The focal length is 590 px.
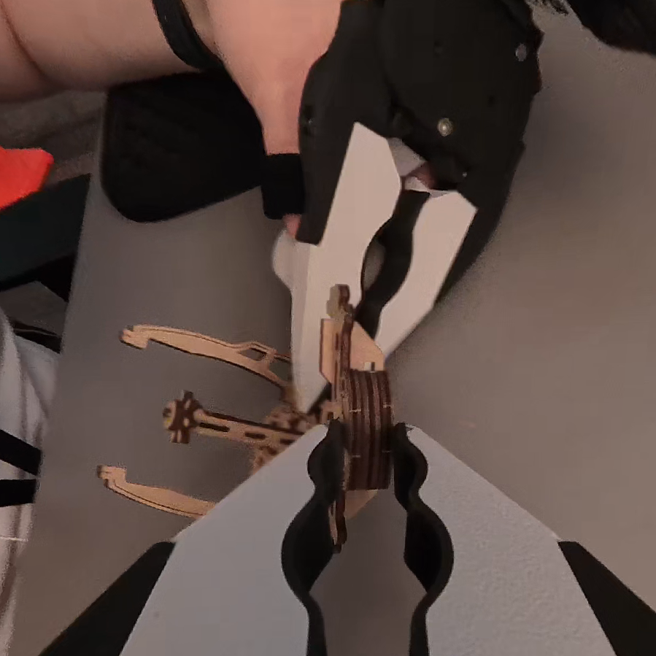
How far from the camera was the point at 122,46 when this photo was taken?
36.8 centimetres

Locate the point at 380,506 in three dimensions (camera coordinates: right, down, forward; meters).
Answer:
(0.022, 0.073, 0.230)

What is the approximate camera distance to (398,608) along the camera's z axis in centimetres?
20.6

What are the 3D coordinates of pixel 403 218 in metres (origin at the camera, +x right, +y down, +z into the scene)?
(0.029, -0.038, 0.238)

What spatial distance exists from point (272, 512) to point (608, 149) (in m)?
0.238

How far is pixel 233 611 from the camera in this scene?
0.076 metres

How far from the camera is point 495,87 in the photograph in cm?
23.5

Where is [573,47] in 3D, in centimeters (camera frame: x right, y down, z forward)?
(11.5, -12.3, 30.3)

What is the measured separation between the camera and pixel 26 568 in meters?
0.295

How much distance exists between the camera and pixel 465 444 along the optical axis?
0.228m

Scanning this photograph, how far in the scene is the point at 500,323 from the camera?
24.8 centimetres

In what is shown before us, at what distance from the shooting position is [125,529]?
280 millimetres

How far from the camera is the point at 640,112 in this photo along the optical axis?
269 mm
